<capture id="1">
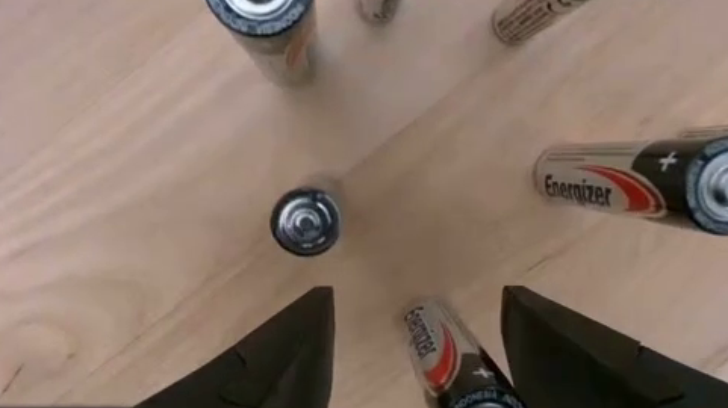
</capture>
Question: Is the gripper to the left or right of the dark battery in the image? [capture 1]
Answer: left

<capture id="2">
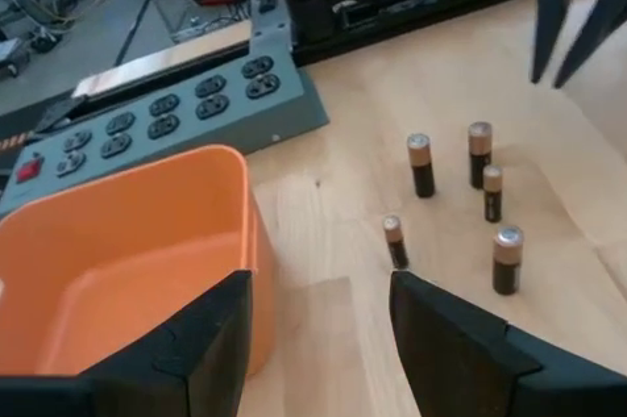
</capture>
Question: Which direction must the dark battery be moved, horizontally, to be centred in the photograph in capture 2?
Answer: left

